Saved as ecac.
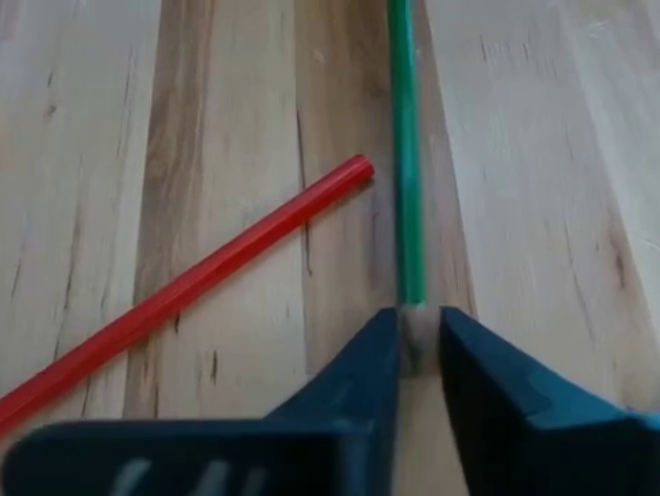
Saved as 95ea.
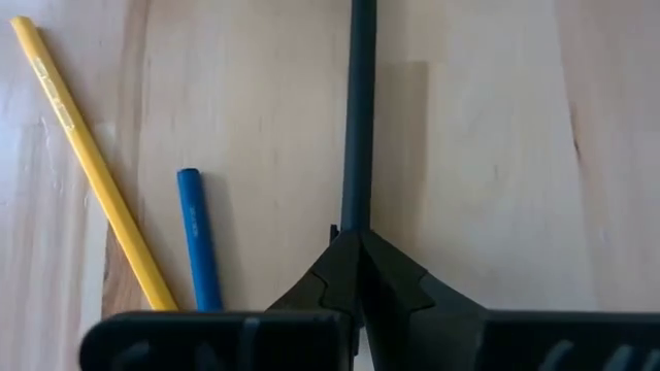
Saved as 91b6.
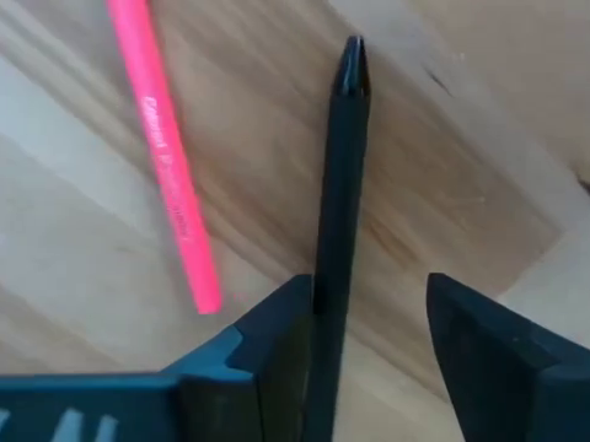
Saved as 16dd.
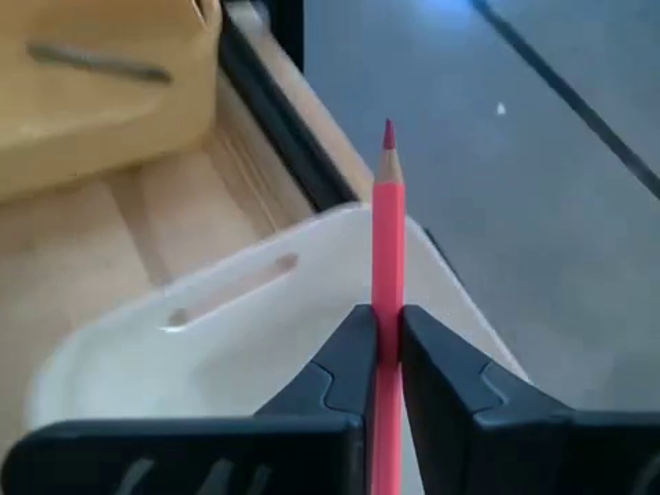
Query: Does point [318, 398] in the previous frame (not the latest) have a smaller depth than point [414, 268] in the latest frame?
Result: Yes.
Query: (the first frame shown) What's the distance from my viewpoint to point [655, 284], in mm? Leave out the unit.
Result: 106
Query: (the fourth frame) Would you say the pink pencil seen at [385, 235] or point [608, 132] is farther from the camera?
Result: point [608, 132]
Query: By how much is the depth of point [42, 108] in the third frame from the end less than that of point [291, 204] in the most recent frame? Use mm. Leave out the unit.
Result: 122
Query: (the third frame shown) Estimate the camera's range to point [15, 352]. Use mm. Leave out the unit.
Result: 123
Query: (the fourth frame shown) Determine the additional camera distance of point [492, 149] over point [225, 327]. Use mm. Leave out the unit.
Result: 1194
